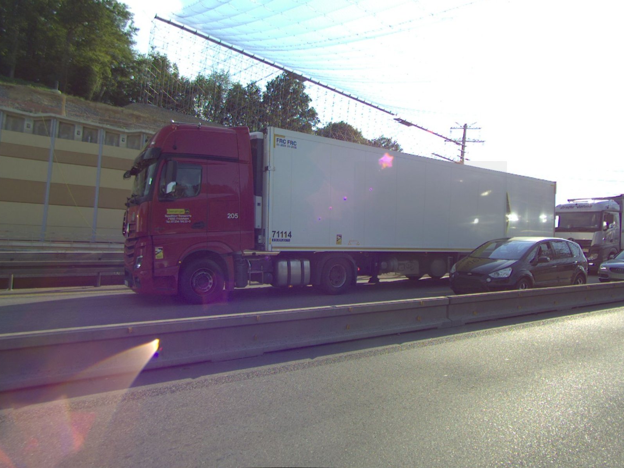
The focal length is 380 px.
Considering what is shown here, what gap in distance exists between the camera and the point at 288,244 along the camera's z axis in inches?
372

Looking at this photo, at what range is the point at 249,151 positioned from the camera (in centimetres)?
916

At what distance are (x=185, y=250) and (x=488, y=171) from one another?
11.3 metres

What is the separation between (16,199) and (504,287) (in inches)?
1882

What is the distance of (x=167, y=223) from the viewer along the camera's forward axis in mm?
7883

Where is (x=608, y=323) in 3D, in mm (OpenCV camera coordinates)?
(5422, 1569, 7350)

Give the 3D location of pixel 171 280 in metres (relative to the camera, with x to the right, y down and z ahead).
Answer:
(-2.99, 0.96, 7.98)

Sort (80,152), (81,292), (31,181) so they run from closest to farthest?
(81,292)
(31,181)
(80,152)

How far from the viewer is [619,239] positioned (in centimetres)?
2119

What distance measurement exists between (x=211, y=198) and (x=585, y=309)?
8.54m

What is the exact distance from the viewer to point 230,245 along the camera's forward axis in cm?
866

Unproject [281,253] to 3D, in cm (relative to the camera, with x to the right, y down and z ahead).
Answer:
(-82, 49, 998)

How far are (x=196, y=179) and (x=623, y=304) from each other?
10.5 metres

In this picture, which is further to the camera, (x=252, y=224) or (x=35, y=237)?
(x=35, y=237)

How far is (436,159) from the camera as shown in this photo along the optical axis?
41.2 feet

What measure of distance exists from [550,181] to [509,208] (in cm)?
306

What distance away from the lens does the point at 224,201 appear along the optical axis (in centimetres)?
853

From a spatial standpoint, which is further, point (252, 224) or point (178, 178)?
point (252, 224)

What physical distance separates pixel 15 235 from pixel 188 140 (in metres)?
42.8

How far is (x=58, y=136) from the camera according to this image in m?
43.0

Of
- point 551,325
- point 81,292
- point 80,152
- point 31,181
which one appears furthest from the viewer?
point 80,152

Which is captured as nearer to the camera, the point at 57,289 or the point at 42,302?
the point at 42,302

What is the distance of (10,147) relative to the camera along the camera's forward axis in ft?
132
